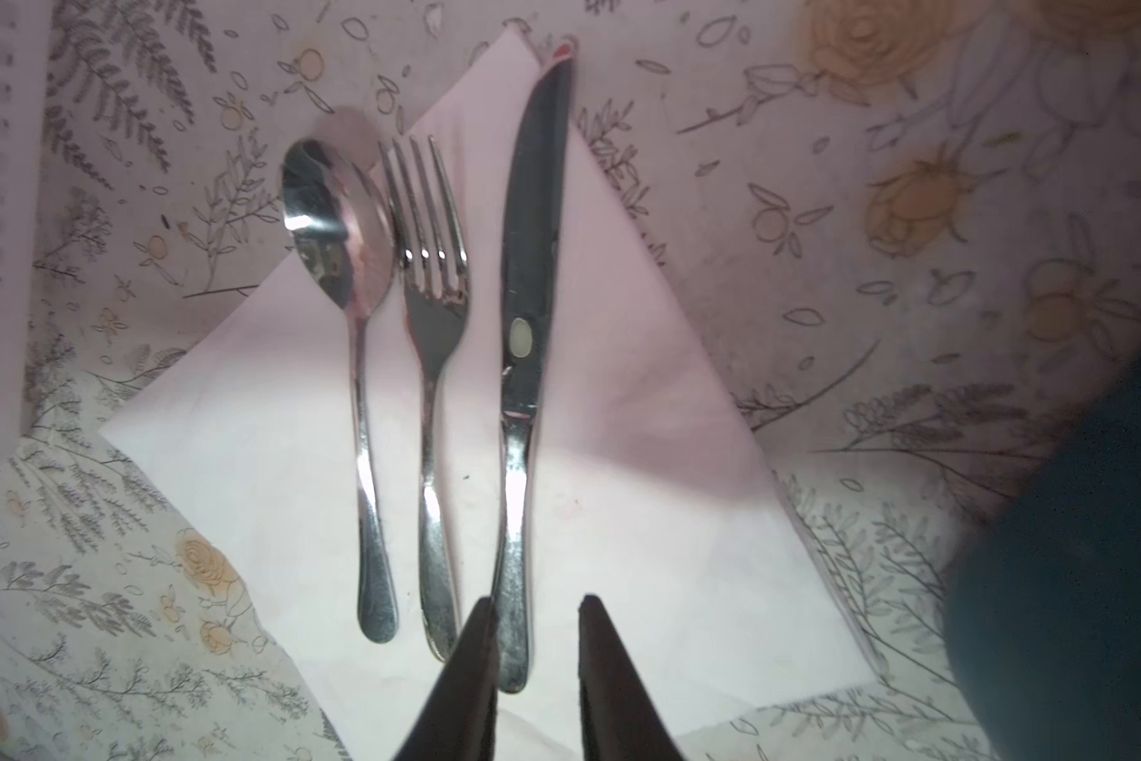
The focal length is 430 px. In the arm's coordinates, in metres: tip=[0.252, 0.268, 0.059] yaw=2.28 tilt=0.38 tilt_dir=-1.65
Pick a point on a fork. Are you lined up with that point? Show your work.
Fork: pixel (436, 310)
Going straight down, the gripper lands at: (574, 517)
Offset right in the picture: about -0.044 m
Offset up in the picture: about 0.060 m
Picture right, in the arm's axes = (cos(yaw), sin(yaw)) = (cos(2.28), sin(2.28)) = (-0.651, 0.759)
Picture up, in the arm's axes = (-sin(yaw), cos(yaw)) = (-0.759, -0.651)
Move = offset right * picture right + offset up * picture up = -0.044 * (-0.651, 0.759) + 0.060 * (-0.759, -0.651) = (-0.017, -0.072) m
Goal = tip + move = (0.252, 0.268) + (-0.017, -0.072) = (0.235, 0.196) m
Distance to move = sqrt((-0.017)^2 + (-0.072)^2) = 0.074 m
Lined up (within 0.02 m)? 0.074 >= 0.02, so no
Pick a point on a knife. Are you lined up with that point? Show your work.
Knife: pixel (534, 183)
Going straight down, the gripper lands at: (574, 517)
Offset right in the picture: about -0.011 m
Offset up in the picture: about 0.093 m
Picture right, in the arm's axes = (cos(yaw), sin(yaw)) = (cos(2.28), sin(2.28)) = (-0.651, 0.759)
Picture up, in the arm's axes = (-sin(yaw), cos(yaw)) = (-0.759, -0.651)
Move = offset right * picture right + offset up * picture up = -0.011 * (-0.651, 0.759) + 0.093 * (-0.759, -0.651) = (-0.063, -0.069) m
Goal = tip + move = (0.252, 0.268) + (-0.063, -0.069) = (0.189, 0.199) m
Distance to move = sqrt((-0.063)^2 + (-0.069)^2) = 0.093 m
Lined up (within 0.02 m)? 0.093 >= 0.02, so no
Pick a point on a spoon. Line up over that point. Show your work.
Spoon: pixel (337, 221)
Going straight down, the gripper lands at: (574, 517)
Offset right in the picture: about -0.062 m
Offset up in the picture: about 0.084 m
Picture right, in the arm's axes = (cos(yaw), sin(yaw)) = (cos(2.28), sin(2.28)) = (-0.651, 0.759)
Picture up, in the arm's axes = (-sin(yaw), cos(yaw)) = (-0.759, -0.651)
Move = offset right * picture right + offset up * picture up = -0.062 * (-0.651, 0.759) + 0.084 * (-0.759, -0.651) = (-0.023, -0.102) m
Goal = tip + move = (0.252, 0.268) + (-0.023, -0.102) = (0.229, 0.166) m
Distance to move = sqrt((-0.023)^2 + (-0.102)^2) = 0.105 m
Lined up to begin with (within 0.02 m)? 0.105 >= 0.02, so no
